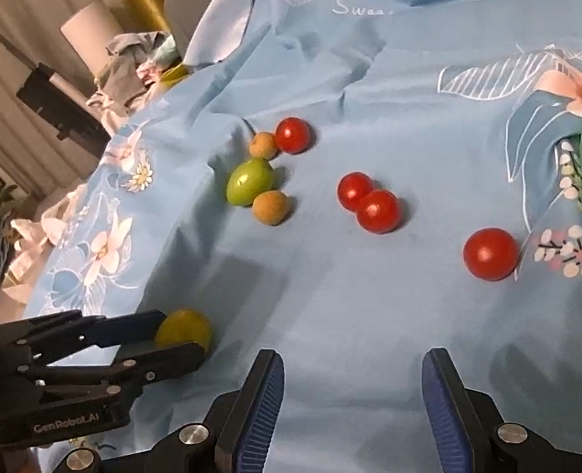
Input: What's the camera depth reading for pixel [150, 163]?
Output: 18.1 in.
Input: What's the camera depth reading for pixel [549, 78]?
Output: 8.7 in.
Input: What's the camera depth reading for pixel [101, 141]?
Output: 53.9 in.
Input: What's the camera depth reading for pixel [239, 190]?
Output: 12.7 in.
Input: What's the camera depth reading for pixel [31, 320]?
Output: 8.9 in.
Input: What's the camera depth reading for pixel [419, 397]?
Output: 6.7 in.
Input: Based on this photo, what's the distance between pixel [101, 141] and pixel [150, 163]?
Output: 43.3 in.
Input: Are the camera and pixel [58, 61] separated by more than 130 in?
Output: No.
